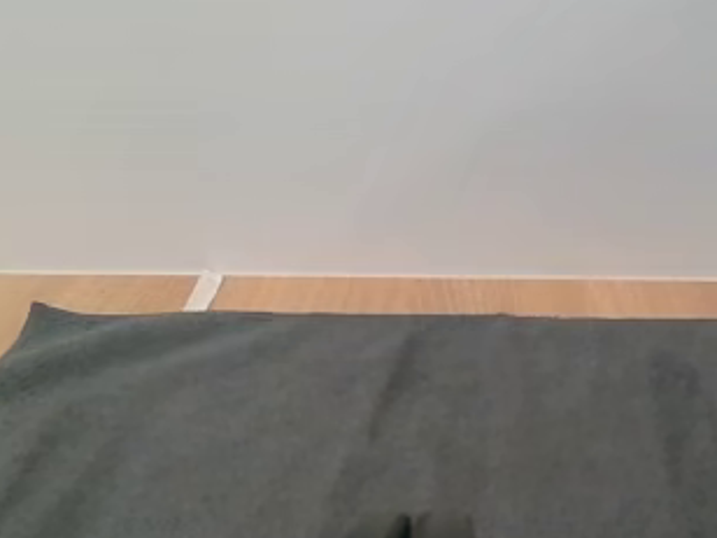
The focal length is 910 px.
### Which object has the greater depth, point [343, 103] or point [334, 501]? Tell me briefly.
Comparing how far point [343, 103] and point [334, 501] are from the camera, the farther is point [343, 103].

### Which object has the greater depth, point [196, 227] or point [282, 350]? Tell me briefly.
Comparing how far point [196, 227] and point [282, 350] are from the camera, the farther is point [196, 227].

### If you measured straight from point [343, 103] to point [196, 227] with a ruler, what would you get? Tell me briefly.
The straight-line distance between point [343, 103] and point [196, 227] is 4 inches.

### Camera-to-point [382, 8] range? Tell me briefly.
Point [382, 8] lies at roughly 17 inches from the camera.

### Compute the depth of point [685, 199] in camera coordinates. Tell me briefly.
Point [685, 199] appears at a camera distance of 18 inches.

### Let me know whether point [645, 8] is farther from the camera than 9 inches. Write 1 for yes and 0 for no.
1

